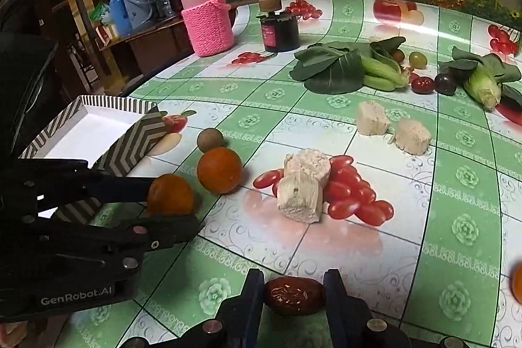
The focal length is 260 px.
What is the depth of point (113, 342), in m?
0.12
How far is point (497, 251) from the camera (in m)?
0.13
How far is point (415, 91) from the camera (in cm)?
23.8
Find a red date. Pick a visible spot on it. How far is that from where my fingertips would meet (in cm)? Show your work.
Where the fingertips would meet: at (294, 281), depth ~ 12.9 cm
Red date: at (294, 295), depth ~ 10.7 cm
Forward = object depth - fingertip depth = 10.7 - 12.9 = -2.2 cm
Right of the fingertips ~ 0.0 cm
Down from the fingertips ~ 0.0 cm
Total distance = sqrt(forward**2 + right**2 + down**2) = sqrt((-2.2)**2 + 0.0**2 + 0.0**2) = 2.2 cm
